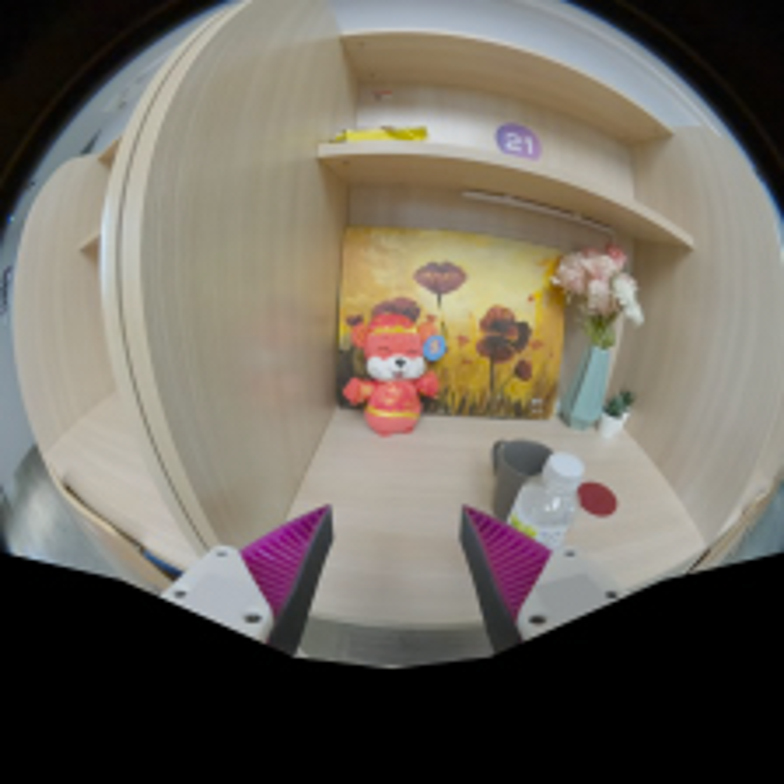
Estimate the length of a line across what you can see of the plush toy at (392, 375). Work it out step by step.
Actual span ~ 22.3 cm
Endpoints: (382, 435), (402, 318)
Apparent span = sqrt((402 - 382)**2 + (435 - 318)**2) = 119 px
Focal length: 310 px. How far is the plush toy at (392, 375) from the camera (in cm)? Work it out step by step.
Distance = focal length * actual span / apparent span = 310 * 22.3 / 119 = 58.1 cm
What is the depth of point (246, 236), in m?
0.236
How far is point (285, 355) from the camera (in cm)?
37.7
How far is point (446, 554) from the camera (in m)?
0.350
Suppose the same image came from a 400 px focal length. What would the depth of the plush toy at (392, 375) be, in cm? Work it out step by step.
Distance = focal length * actual span / apparent span = 400 * 22.3 / 119 = 75.0 cm
